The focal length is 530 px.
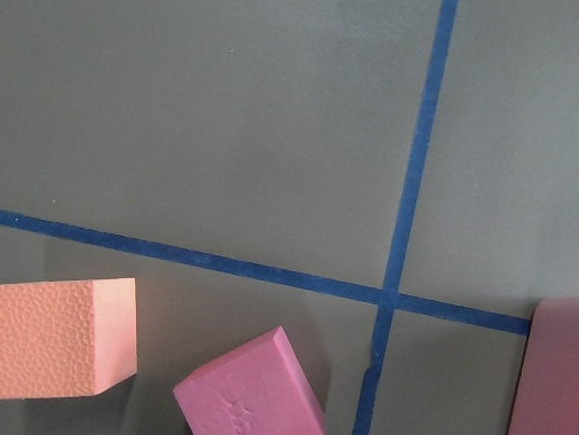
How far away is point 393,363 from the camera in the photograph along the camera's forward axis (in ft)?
1.067

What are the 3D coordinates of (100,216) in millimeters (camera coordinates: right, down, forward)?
(-123, 0, 343)

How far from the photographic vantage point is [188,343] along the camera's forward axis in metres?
0.333

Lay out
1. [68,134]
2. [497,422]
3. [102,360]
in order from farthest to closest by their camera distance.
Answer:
1. [68,134]
2. [497,422]
3. [102,360]

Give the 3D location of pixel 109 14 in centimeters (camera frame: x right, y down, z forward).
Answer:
(-11.9, -13.4, 35.3)

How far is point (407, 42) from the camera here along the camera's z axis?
340 mm

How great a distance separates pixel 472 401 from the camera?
1.053 ft

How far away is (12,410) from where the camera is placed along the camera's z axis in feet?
1.107

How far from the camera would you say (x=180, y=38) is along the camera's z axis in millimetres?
349

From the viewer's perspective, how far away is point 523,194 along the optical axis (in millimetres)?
328

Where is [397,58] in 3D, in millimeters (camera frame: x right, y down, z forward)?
(69, -101, 339)

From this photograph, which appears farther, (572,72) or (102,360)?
(572,72)

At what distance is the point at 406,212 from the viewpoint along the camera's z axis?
1.088 feet

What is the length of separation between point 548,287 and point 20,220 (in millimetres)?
339

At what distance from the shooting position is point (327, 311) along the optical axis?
33.0 cm

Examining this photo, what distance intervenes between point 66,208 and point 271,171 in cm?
13.6

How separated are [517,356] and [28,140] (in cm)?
34.2

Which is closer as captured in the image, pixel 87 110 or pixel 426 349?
pixel 426 349

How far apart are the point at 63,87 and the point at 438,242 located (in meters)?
0.263

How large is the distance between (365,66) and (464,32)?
0.065 m

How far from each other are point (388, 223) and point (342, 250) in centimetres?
3.3

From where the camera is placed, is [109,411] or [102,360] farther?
[109,411]

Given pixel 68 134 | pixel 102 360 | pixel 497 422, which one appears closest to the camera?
pixel 102 360
